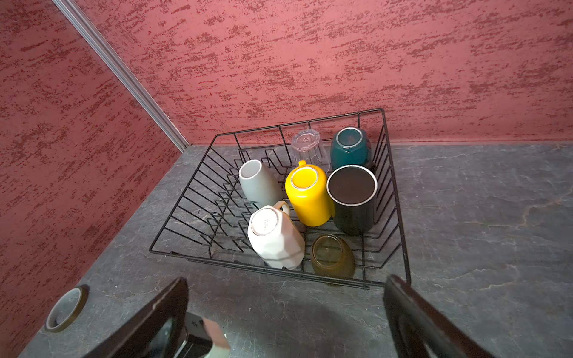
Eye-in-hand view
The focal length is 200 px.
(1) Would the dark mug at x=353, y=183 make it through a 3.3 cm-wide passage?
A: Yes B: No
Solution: B
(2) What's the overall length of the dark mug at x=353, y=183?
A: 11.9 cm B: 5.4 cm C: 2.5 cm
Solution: A
